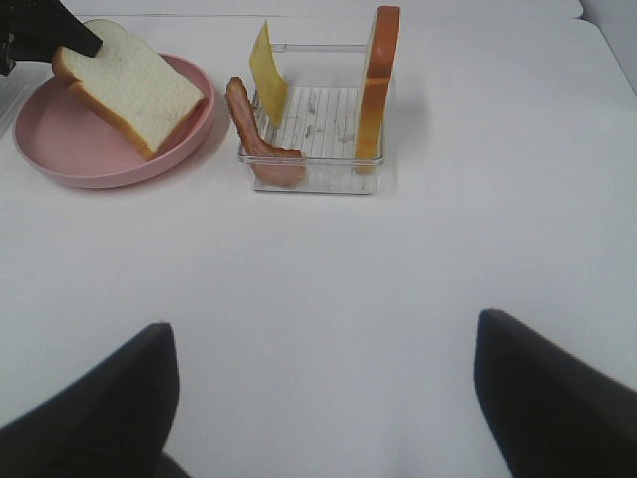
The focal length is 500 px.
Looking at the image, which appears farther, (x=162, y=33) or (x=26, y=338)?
(x=162, y=33)

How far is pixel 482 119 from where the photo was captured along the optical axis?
538 millimetres

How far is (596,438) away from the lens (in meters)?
0.075

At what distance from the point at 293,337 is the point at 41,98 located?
400 millimetres

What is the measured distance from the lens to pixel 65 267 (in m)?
0.436

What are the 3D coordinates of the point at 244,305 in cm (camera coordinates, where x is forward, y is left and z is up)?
(40.5, 6.0, -5.4)

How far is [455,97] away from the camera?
1.852 ft

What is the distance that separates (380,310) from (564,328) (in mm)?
137

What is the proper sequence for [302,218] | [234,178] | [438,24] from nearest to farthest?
[302,218] < [234,178] < [438,24]

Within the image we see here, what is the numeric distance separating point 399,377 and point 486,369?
25.9 centimetres

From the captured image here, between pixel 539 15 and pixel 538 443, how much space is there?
2.328 ft

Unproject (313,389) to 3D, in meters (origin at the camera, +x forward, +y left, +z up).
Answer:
(0.361, 0.004, -0.107)

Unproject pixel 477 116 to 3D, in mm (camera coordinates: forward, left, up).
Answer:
(542, -173, 133)

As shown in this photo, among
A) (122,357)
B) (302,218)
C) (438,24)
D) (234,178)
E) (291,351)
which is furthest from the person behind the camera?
(438,24)

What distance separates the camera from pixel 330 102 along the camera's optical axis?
1.861 ft

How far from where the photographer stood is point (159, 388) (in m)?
0.107

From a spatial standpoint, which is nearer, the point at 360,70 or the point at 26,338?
the point at 26,338

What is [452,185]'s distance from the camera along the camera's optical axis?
48.0 centimetres

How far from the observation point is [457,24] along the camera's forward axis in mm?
657

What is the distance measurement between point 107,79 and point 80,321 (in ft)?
0.767

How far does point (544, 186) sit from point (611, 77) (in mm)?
210

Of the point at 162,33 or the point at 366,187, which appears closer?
the point at 366,187

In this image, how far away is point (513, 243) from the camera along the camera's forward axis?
0.434 meters
